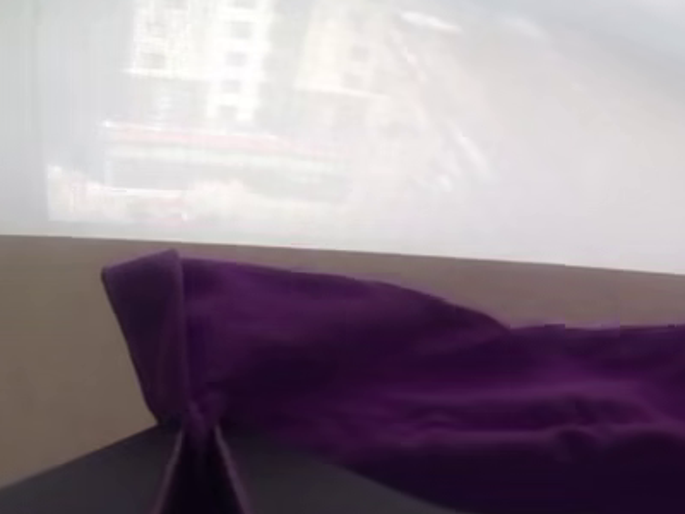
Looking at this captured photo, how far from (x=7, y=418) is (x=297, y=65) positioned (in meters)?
0.441

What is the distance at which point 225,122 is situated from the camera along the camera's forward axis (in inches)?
23.56

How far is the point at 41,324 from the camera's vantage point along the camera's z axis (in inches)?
12.35

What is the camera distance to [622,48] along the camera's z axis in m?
0.676

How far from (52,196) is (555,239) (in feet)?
2.232

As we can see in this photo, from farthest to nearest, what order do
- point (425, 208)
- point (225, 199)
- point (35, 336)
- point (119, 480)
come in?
point (425, 208)
point (225, 199)
point (35, 336)
point (119, 480)

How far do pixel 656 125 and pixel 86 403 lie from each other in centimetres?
83.9

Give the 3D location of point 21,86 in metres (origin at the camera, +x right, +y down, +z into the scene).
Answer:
(-0.304, -0.172, 0.497)

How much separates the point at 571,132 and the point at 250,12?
17.90 inches

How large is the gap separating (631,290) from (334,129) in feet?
1.161

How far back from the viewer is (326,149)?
2.160 feet

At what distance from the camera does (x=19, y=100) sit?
0.506 m

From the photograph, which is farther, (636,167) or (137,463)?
(636,167)

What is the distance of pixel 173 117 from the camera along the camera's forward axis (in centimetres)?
57.6

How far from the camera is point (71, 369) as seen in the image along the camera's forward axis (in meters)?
0.300

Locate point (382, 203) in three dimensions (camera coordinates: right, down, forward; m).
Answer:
(0.051, -0.066, 0.733)

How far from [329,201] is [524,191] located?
283mm

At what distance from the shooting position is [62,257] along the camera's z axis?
0.354m

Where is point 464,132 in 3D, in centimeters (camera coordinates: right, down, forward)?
(15.2, -14.8, 69.8)

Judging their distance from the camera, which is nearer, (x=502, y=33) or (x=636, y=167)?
(x=502, y=33)

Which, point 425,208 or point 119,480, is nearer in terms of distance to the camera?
point 119,480

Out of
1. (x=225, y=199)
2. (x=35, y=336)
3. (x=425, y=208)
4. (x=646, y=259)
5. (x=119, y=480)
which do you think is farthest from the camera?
(x=646, y=259)

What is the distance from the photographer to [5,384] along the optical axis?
0.279 m
